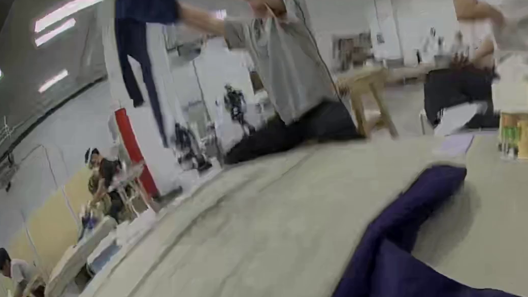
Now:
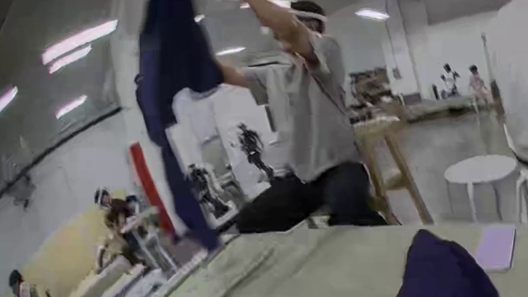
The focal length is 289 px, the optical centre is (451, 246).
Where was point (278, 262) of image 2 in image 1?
[266, 178]
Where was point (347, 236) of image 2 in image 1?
[329, 153]
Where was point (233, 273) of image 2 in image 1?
[224, 193]
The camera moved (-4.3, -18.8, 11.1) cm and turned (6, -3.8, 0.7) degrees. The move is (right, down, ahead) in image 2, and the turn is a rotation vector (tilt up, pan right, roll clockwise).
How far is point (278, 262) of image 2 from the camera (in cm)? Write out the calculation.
In image 1: (266, 178)
Lens distortion: too large to triangulate
Depth ≈ 80.9 cm
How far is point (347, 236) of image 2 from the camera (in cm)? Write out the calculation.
In image 1: (329, 153)
Lens distortion: too large to triangulate
Depth ≈ 86.5 cm
